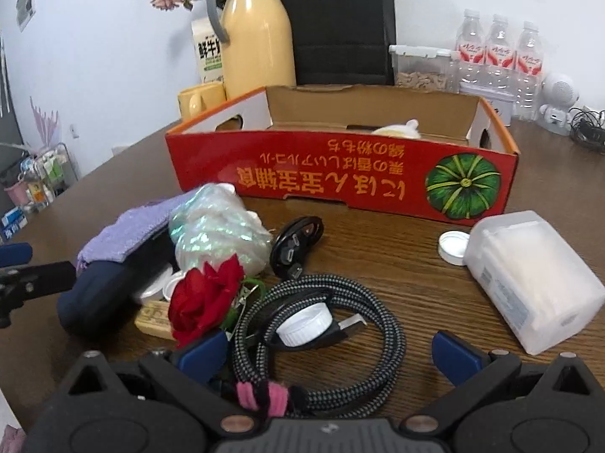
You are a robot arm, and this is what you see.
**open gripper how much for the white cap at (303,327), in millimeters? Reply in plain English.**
For the white cap at (303,327), the width is 16 millimeters.

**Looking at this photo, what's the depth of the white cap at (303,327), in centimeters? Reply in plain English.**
Looking through the camera, the white cap at (303,327) is about 15 centimeters away.

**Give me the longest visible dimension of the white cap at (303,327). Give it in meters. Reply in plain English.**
Measured along its longest side, the white cap at (303,327) is about 0.03 meters.

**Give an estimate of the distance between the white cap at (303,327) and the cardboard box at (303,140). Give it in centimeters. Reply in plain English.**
The real-world distance between the white cap at (303,327) and the cardboard box at (303,140) is approximately 15 centimeters.

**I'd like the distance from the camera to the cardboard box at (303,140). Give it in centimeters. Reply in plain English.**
The cardboard box at (303,140) is at a depth of 24 centimeters.

